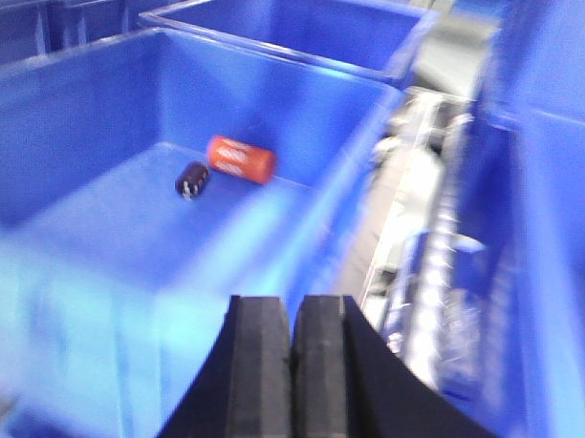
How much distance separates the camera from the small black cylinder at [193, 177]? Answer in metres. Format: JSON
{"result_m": 0.565}
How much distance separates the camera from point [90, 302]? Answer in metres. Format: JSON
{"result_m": 0.235}
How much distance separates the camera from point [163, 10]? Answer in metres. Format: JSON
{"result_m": 0.639}
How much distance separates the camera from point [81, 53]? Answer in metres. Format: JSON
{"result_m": 0.466}
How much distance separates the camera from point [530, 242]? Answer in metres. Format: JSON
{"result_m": 0.287}
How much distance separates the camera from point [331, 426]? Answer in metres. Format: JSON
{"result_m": 0.081}
